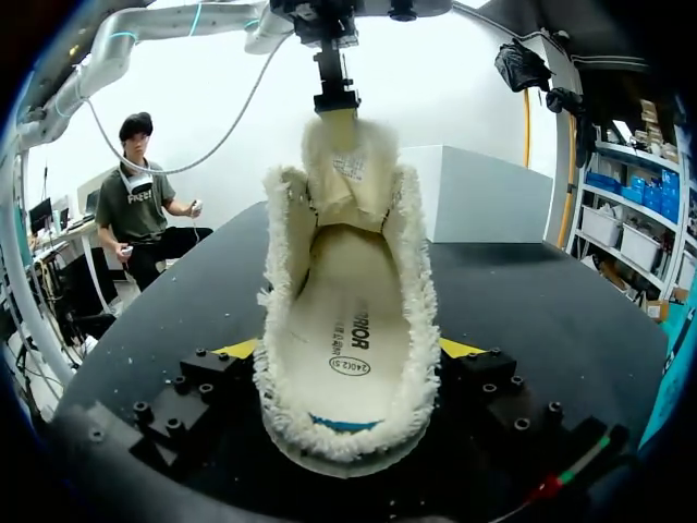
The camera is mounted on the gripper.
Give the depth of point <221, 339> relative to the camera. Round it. 13 centimeters.
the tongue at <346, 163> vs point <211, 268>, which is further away Point <211, 268>.
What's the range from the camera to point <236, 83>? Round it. 109 centimeters.
